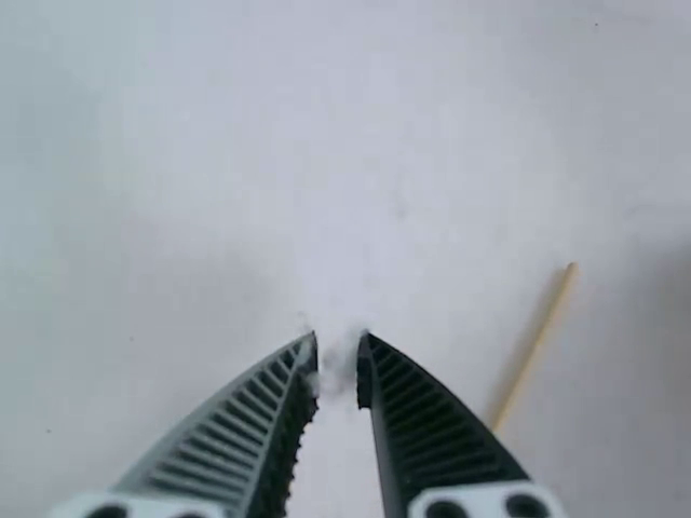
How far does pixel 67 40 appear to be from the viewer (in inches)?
7.63

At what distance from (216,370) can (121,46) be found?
0.431 feet

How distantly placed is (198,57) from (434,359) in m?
0.15

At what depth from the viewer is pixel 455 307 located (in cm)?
18.1

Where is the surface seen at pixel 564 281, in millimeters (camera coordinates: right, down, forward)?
(85, 10, 183)

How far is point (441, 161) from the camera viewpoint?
7.45 inches

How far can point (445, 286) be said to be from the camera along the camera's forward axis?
0.597 feet

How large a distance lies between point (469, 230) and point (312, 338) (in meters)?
0.08

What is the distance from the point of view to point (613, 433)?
17.6 cm

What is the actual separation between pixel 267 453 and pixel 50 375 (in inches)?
4.75

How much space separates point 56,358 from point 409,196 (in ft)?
0.46

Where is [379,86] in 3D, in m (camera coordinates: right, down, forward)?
(0.018, -0.066, 0.195)

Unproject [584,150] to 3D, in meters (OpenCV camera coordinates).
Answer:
(0.098, -0.040, 0.194)

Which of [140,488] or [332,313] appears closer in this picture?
[140,488]

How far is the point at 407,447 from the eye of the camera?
0.09m

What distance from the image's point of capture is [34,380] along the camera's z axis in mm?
174

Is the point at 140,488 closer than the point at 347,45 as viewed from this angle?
Yes

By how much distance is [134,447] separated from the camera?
0.564 ft

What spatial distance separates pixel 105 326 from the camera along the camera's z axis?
17.8 cm

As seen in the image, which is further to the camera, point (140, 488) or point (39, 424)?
point (39, 424)
